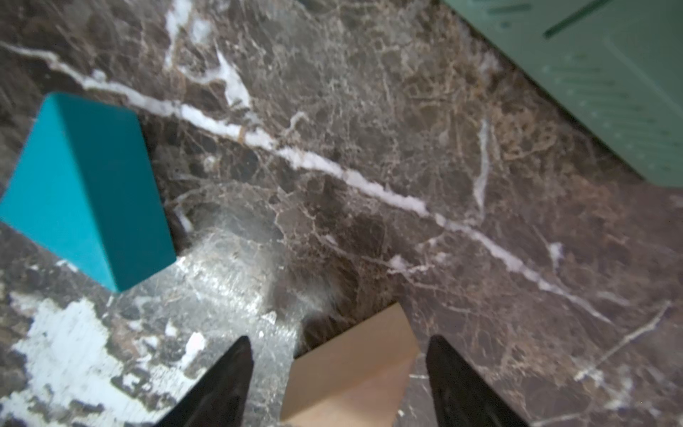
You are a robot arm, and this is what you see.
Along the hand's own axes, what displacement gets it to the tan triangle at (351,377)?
right 0.2 in, then down 0.2 in, then back 0.3 in

